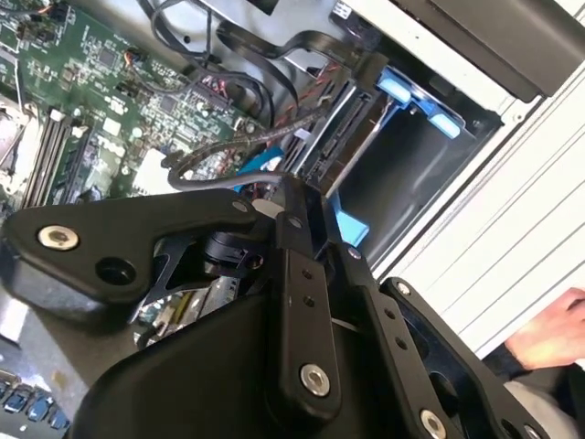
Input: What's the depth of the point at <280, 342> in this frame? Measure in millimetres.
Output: about 71 millimetres
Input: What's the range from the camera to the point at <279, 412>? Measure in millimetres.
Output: about 62 millimetres
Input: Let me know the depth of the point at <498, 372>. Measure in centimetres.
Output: about 56.6 centimetres
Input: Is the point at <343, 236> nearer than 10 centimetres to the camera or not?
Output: no
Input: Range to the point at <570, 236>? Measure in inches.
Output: about 14.6 inches
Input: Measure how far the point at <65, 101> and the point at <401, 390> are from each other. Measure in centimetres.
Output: about 35.9 centimetres
